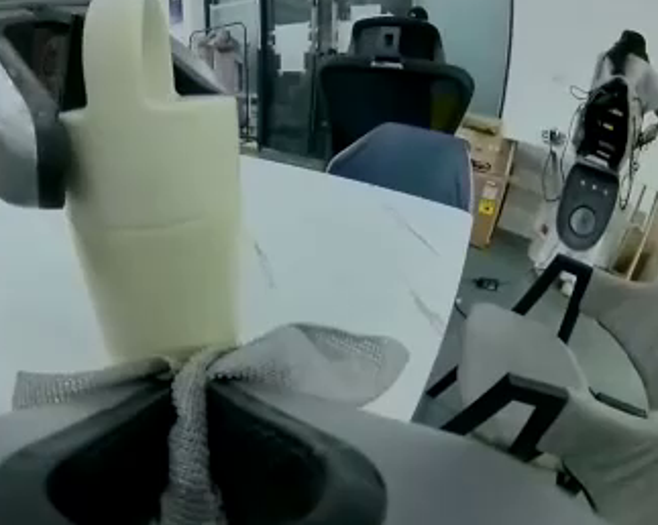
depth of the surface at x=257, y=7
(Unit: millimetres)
About 2831 millimetres.

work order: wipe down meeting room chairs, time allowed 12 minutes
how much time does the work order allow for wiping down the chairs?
it allows 12 minutes.

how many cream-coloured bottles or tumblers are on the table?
just one

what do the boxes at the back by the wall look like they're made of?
cardboard

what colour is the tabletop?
the tabletop is white with some faint grey veins.

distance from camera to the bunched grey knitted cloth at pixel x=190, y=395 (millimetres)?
I'd say 90 millimetres.

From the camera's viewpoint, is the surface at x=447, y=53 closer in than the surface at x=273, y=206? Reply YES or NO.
NO

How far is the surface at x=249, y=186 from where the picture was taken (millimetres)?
The depth is 525 millimetres.

